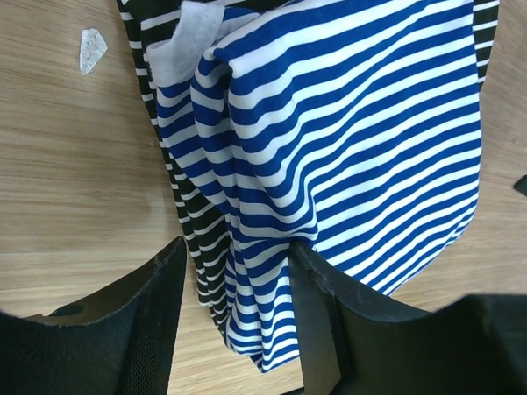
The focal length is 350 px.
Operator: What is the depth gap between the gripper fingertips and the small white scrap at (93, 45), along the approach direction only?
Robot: ~46 mm
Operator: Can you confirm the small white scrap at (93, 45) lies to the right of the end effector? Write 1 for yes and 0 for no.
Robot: 0
